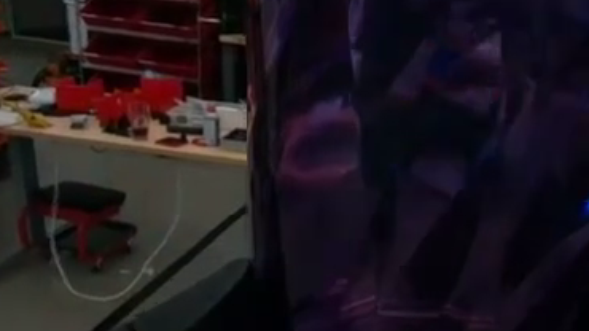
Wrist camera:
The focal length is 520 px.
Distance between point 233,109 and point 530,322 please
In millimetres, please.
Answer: ~2575 mm
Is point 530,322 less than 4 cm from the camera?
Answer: No
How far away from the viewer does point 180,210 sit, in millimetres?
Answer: ~3603 mm
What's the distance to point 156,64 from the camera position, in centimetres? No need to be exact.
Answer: ~522 cm
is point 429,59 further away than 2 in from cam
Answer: Yes
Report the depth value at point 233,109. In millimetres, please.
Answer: ~2616 mm
